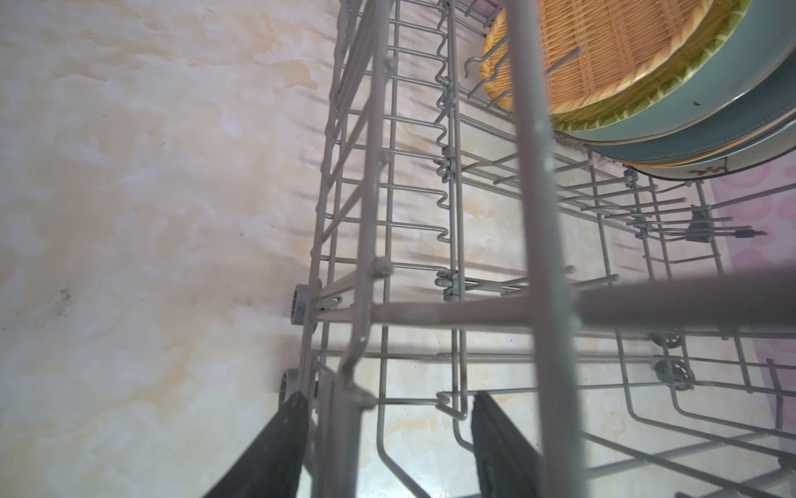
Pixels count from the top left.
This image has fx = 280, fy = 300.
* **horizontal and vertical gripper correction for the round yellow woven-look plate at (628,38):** right by 22.0 centimeters, up by 13.3 centimeters
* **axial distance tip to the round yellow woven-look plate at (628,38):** 23.7 centimeters
